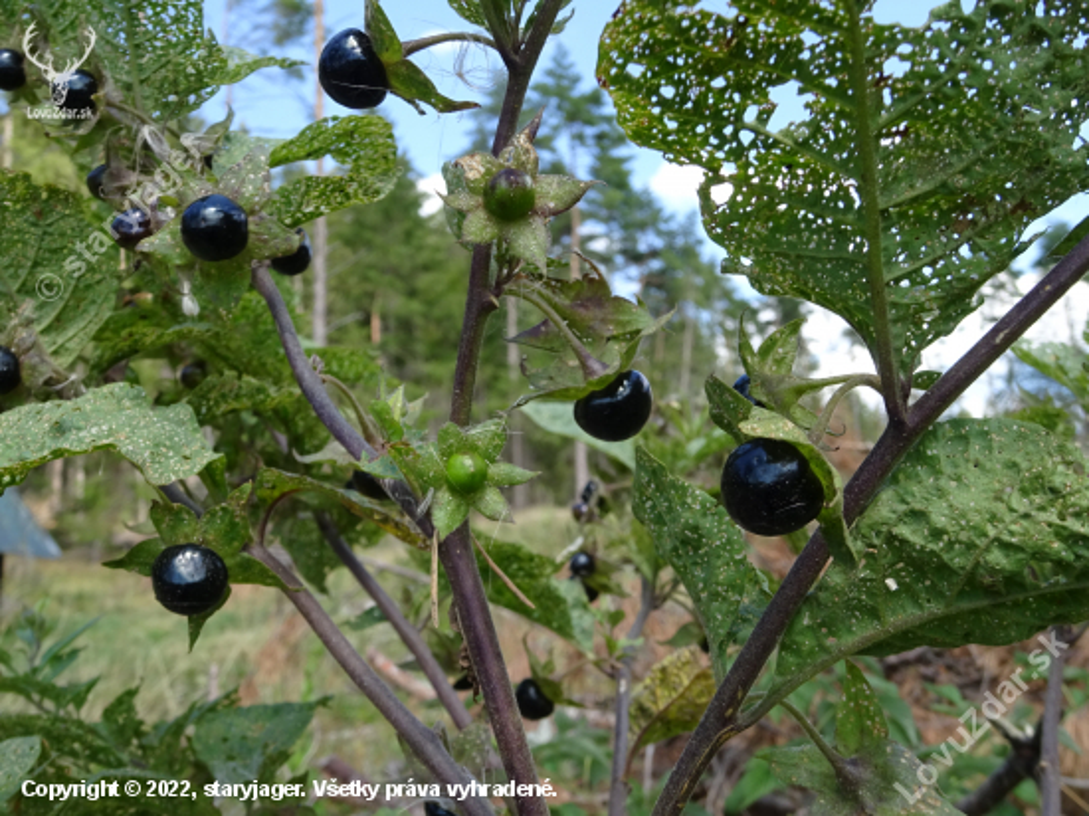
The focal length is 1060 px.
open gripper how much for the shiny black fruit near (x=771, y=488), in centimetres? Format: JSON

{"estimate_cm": 1.6}

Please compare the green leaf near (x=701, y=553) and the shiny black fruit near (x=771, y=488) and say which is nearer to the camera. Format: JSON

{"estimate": "shiny black fruit"}

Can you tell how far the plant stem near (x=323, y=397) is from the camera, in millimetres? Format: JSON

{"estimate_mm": 199}

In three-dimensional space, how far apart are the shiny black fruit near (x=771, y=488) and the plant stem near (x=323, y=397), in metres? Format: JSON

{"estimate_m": 0.087}

